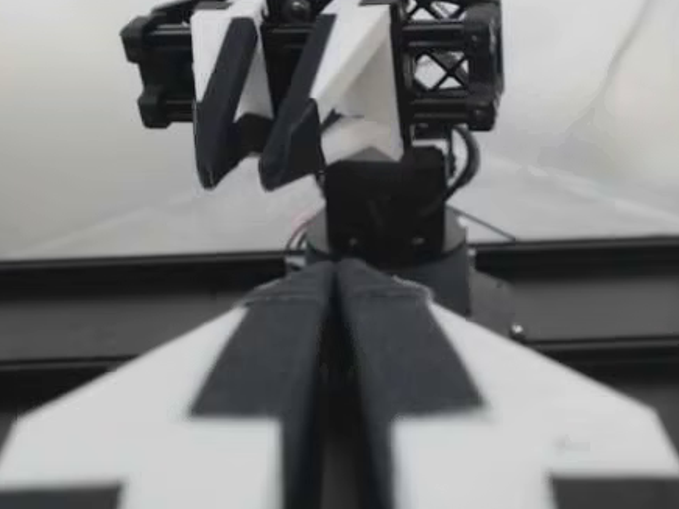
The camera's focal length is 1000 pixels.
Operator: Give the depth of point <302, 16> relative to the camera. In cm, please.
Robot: roughly 30.7 centimeters
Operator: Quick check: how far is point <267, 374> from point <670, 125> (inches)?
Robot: roughly 33.7 inches
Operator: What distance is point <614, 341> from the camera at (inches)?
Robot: roughly 28.1 inches
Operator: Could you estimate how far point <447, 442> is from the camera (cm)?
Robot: roughly 6.7 centimeters
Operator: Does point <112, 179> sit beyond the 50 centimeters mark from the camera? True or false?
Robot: true
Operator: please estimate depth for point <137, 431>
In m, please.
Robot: roughly 0.069 meters
